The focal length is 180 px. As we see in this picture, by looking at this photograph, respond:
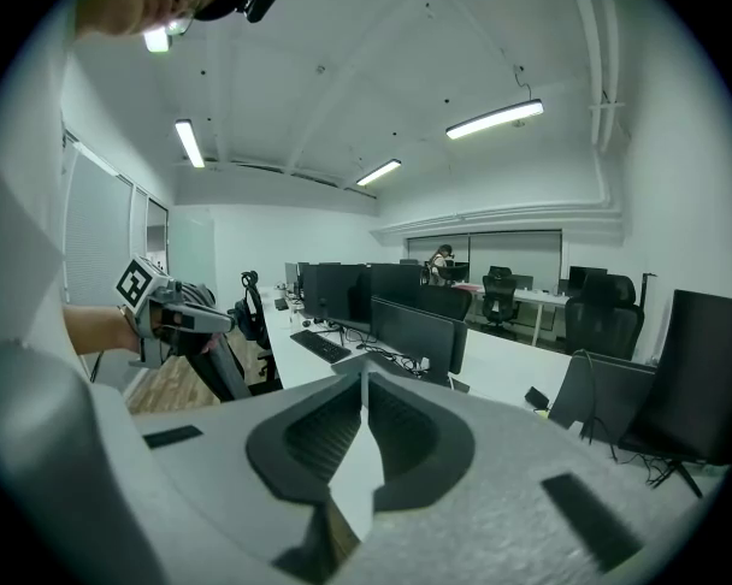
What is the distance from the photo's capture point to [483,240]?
3232 mm

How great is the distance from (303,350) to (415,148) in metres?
3.83

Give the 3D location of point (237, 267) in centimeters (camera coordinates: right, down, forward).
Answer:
(-273.0, -50.4, 334.7)

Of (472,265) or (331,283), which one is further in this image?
(472,265)

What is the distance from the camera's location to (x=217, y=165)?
2582 millimetres

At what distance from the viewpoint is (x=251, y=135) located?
2302 mm

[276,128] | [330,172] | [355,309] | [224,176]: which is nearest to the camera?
[355,309]

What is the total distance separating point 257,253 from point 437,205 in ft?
13.52

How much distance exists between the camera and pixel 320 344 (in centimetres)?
101.9

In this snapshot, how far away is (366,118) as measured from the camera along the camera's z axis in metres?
2.18

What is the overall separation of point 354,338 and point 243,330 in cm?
137.7

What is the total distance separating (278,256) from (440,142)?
13.277 feet

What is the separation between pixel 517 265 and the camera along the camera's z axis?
2725 millimetres

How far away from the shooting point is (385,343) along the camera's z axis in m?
1.04

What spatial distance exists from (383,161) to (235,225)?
3.48 metres

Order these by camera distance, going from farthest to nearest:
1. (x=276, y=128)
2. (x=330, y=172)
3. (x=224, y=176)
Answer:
(x=330, y=172) → (x=224, y=176) → (x=276, y=128)

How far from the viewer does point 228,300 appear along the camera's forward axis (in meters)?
3.29

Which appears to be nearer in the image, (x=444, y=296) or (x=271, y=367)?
(x=271, y=367)

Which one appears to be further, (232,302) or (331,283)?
(232,302)

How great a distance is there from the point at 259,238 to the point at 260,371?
2.92m

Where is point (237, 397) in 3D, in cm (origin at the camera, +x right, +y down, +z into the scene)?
(-58.3, 49.0, 66.3)

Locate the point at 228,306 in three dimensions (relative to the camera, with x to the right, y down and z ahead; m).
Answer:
(-2.924, 0.322, 3.291)

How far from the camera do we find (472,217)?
9.304ft
